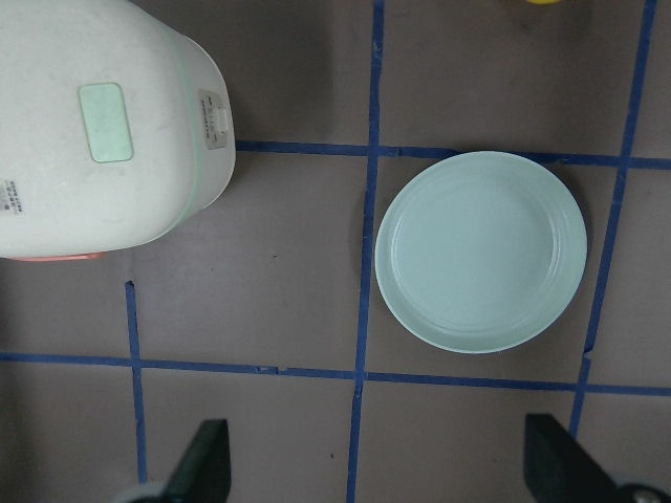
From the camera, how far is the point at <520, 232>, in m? 0.477 m
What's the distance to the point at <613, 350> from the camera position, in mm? 514 mm
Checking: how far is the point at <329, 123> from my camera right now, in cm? 46.4 cm
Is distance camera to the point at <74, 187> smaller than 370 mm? Yes
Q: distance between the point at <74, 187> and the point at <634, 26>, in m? 0.477 m
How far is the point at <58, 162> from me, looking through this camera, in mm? 294 mm
